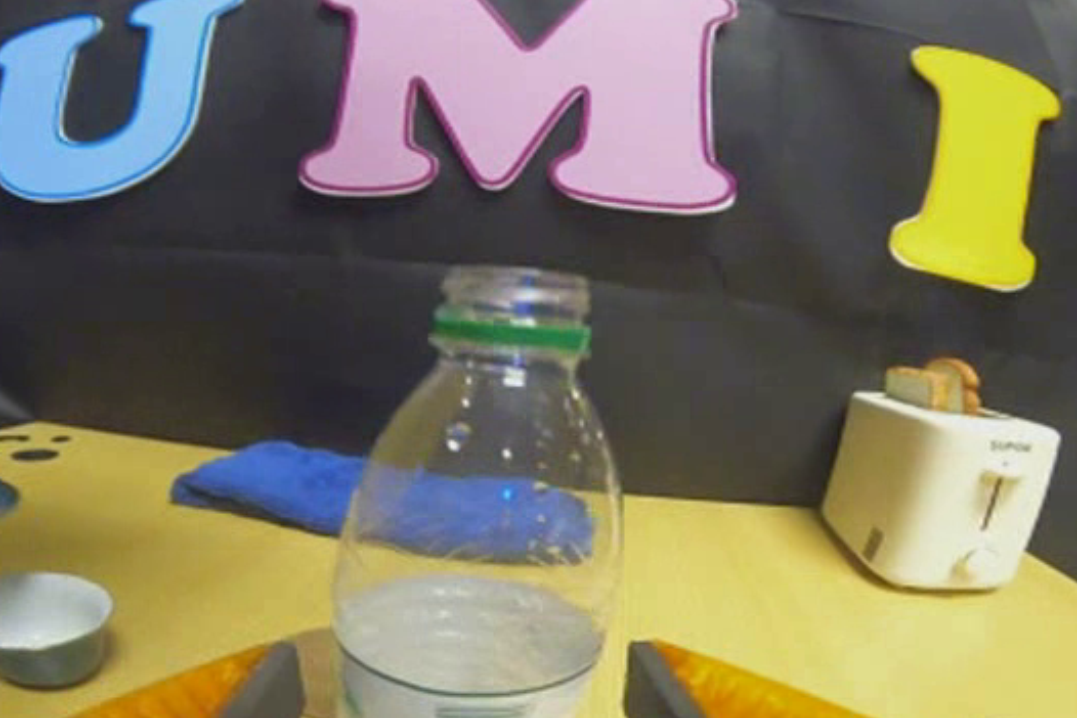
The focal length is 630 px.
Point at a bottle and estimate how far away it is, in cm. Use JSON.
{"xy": [484, 528], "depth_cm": 13.0}
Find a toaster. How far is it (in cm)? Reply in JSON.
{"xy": [938, 481], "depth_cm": 37.5}
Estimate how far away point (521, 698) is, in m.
0.134
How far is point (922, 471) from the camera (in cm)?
38.6
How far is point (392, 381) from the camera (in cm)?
59.6
